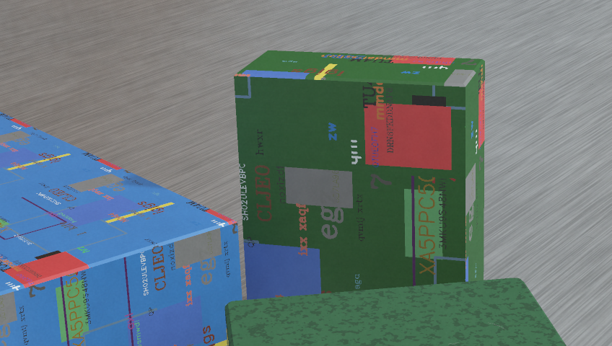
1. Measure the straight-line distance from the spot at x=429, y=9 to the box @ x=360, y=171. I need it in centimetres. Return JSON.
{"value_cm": 51.9}
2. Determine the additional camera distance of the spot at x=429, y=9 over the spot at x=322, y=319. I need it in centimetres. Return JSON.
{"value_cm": 54.7}
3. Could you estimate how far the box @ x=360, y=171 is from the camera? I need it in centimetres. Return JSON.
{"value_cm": 41.7}
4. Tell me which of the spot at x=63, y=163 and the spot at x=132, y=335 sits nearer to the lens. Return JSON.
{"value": "spot at x=132, y=335"}
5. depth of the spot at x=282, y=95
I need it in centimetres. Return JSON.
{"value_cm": 41.6}
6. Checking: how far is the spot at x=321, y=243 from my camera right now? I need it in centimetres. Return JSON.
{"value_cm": 42.9}
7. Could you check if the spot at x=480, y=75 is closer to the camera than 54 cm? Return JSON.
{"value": true}
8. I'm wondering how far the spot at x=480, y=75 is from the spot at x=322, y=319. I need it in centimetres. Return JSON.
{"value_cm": 9.9}
